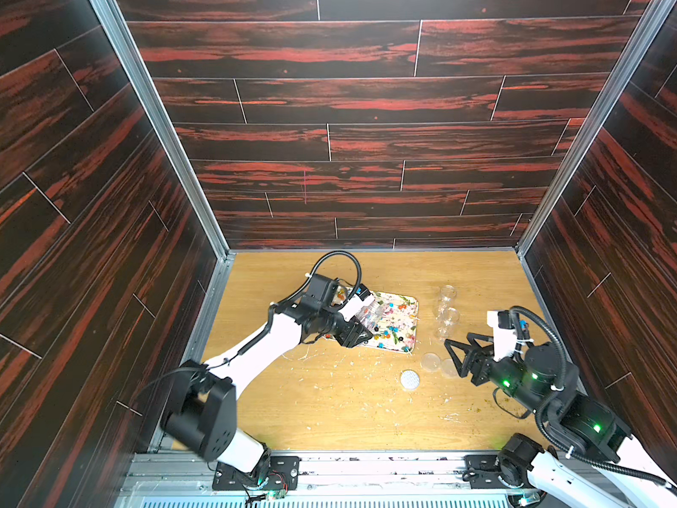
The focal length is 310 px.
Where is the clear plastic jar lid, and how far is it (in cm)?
(430, 361), 93.4 cm
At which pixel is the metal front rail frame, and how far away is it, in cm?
(331, 479), 75.0 cm
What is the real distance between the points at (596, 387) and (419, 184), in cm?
78.6
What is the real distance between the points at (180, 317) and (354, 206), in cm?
66.6
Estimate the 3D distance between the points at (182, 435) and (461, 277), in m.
0.966
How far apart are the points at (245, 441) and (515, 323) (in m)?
0.530
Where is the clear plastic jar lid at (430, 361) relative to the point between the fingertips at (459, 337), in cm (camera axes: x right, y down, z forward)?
0.0, 12.1, 26.7
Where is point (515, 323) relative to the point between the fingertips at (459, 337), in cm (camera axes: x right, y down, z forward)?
4.9, -4.9, -14.1
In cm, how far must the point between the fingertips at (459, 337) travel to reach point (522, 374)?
18.0
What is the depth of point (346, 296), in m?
0.722
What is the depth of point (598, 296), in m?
0.861
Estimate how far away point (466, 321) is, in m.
1.018
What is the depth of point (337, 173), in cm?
97.5
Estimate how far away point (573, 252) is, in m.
0.951
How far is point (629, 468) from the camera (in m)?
0.424
